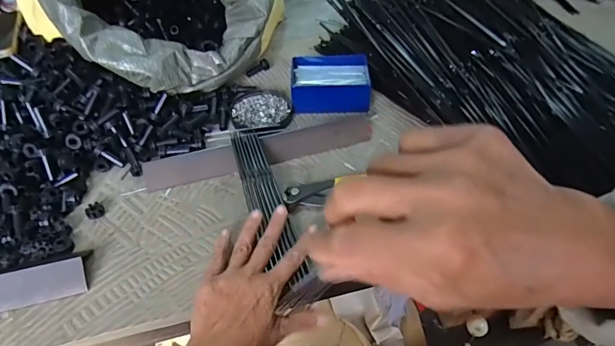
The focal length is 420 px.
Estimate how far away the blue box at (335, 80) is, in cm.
60.6
